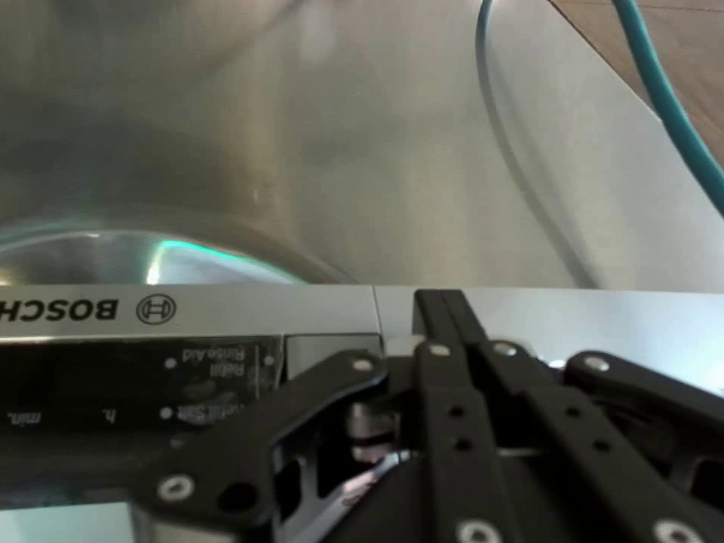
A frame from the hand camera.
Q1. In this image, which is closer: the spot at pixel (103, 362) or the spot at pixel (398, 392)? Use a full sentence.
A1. Checking the spot at pixel (103, 362) against the spot at pixel (398, 392), the one with less depth is the spot at pixel (398, 392).

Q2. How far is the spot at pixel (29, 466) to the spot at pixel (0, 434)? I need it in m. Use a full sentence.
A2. The spot at pixel (29, 466) and the spot at pixel (0, 434) are 0.012 m apart.

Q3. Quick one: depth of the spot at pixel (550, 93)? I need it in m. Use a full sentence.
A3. Relative to the camera, the spot at pixel (550, 93) sits at a depth of 0.359 m.

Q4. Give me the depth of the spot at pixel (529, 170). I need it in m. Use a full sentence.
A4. The spot at pixel (529, 170) is at a depth of 0.293 m.

